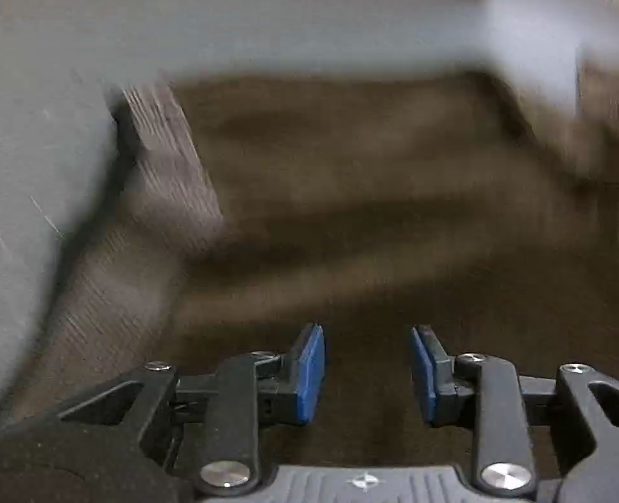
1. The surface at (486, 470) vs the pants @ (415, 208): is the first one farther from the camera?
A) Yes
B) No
B
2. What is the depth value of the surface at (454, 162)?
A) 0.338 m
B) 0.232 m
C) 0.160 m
A
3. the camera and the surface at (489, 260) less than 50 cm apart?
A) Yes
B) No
A
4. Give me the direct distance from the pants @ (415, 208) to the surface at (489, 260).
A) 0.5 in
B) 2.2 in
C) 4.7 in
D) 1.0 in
B
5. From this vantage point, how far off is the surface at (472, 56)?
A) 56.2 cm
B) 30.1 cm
A
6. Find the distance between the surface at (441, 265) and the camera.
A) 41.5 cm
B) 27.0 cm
B
